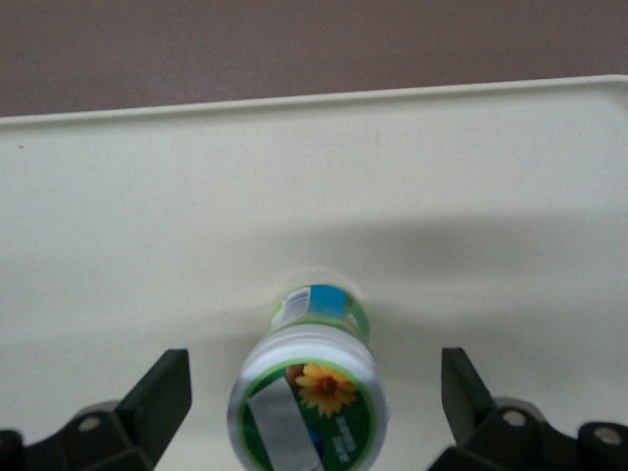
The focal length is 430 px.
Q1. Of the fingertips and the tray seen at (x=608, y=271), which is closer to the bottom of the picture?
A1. the fingertips

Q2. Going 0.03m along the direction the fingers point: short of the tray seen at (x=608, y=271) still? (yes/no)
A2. yes

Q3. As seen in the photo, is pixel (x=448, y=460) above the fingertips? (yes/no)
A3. no

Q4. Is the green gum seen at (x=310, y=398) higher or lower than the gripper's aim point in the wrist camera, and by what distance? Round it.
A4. 0.01m down

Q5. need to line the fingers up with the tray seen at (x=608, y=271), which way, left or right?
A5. right

